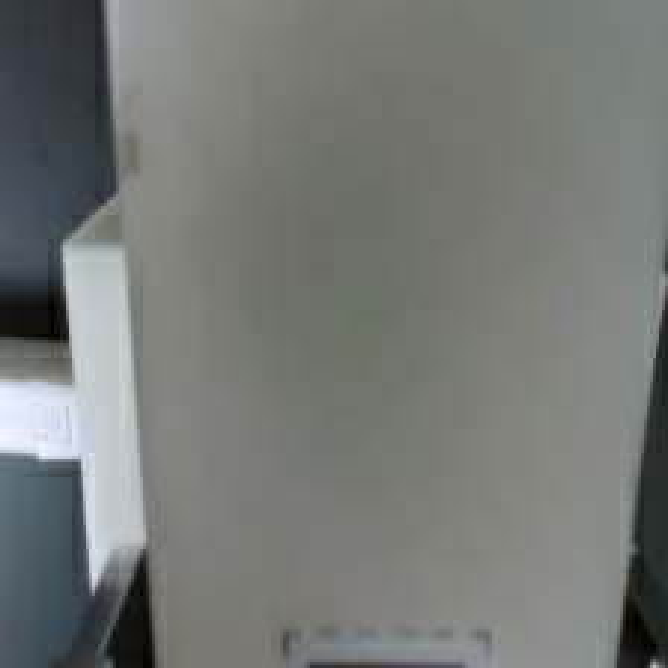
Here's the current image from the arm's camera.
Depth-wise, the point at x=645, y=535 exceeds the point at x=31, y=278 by 37 millimeters.
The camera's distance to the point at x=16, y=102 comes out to 213 millimeters.
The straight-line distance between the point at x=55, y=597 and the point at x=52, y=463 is 47 millimeters.
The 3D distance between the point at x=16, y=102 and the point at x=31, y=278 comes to 47 millimeters.
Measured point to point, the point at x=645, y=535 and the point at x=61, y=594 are 324 millimeters apart.
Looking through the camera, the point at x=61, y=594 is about 257 millimeters away.
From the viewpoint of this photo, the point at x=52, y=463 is 242 millimeters away.
